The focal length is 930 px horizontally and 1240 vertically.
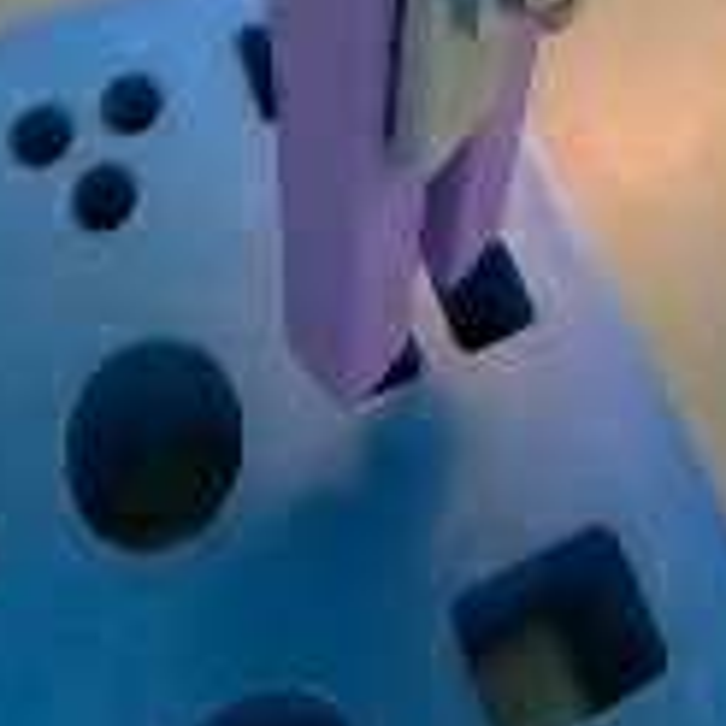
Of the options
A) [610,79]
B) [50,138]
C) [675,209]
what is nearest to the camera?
[50,138]

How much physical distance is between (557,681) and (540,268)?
0.082 meters

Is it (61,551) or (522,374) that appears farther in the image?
(522,374)

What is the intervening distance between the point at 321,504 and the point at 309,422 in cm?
1.6

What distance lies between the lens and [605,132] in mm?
333

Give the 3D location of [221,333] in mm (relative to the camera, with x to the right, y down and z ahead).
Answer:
(-36, -6, 234)

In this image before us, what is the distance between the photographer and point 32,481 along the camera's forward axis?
216 mm

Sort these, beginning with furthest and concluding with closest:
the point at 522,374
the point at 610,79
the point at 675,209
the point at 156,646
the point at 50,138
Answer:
1. the point at 610,79
2. the point at 675,209
3. the point at 50,138
4. the point at 522,374
5. the point at 156,646

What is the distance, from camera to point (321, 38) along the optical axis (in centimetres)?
12.9

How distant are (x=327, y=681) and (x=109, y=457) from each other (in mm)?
82

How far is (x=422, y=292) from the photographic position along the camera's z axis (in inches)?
9.54

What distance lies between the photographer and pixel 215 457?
0.264m

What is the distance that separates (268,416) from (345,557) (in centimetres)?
3.2

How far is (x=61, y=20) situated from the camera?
10.74 inches

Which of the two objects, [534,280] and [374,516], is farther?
[534,280]

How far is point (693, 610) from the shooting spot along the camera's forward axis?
215 mm

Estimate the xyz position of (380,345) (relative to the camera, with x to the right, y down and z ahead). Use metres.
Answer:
(0.003, -0.003, 0.186)

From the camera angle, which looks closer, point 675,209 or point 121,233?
point 121,233

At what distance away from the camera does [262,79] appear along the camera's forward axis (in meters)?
0.288

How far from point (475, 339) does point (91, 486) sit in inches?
4.51

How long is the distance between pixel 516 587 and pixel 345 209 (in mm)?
104

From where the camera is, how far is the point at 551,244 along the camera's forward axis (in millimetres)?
251

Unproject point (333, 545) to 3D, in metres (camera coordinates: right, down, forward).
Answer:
(-0.007, 0.031, 0.216)
